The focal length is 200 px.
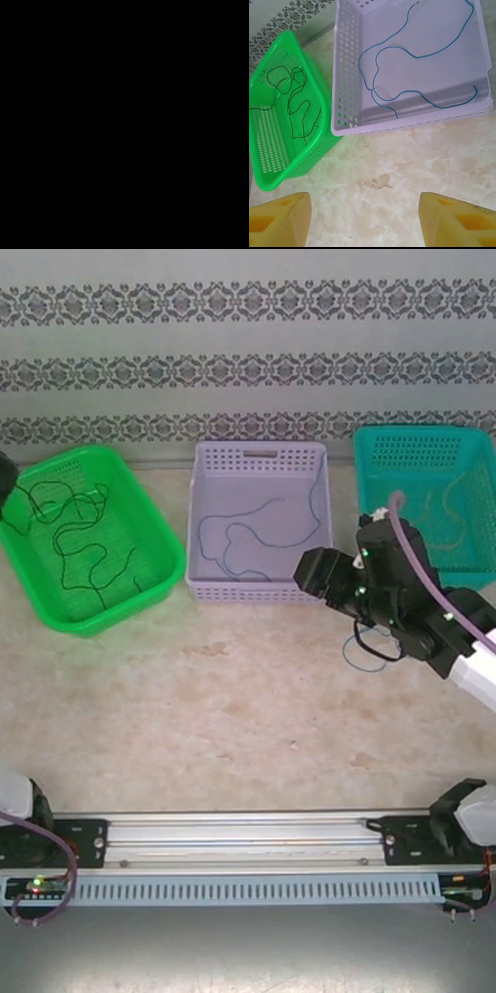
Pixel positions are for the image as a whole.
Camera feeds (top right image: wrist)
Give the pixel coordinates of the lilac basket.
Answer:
(349,67)

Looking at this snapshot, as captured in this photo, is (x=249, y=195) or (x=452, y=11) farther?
(x=249, y=195)

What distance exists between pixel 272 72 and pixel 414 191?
528 mm

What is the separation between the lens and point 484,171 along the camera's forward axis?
0.928ft

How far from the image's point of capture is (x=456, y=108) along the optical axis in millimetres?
242

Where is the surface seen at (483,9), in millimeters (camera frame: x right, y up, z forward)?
(180, 185, 335)

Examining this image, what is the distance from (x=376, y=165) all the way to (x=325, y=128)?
12.0 cm

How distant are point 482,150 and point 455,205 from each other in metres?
0.248

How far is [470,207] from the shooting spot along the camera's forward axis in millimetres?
75

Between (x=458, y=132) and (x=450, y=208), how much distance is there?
0.855ft

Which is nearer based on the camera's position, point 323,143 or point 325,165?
point 323,143

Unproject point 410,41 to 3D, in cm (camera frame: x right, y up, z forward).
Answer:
(7.5, 16.0, 40.0)

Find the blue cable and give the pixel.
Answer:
(425,56)

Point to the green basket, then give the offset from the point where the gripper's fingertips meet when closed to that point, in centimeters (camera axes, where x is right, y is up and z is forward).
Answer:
(276, 165), offset (-23.9, -6.9, 40.7)

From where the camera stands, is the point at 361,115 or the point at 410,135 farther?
the point at 361,115

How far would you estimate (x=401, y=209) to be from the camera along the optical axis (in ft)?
1.106

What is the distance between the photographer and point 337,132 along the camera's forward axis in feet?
1.142

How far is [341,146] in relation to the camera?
0.448 m

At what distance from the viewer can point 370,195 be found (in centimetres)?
37.7

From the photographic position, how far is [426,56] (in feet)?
1.222
